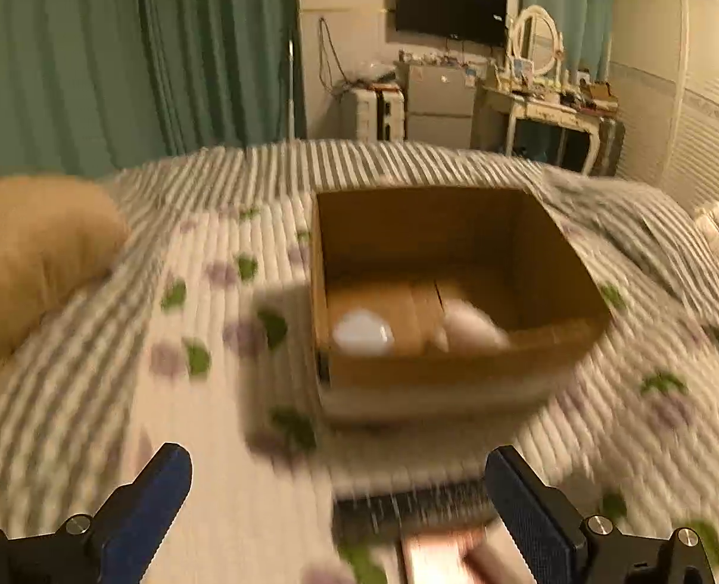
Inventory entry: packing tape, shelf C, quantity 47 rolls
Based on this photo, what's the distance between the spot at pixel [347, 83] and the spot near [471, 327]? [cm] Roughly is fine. 216 centimetres
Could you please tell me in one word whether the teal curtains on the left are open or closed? Closed
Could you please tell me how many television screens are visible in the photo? There is one television screen visible.
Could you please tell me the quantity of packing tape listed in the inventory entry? The listed quantity of packing tape is 47 rolls.
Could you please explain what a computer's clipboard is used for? A clipboard temporarily holds copied or cut data so that it can be pasted elsewhere.
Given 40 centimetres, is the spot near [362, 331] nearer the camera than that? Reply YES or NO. YES
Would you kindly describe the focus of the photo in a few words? Somewhat blurry, with motion blur
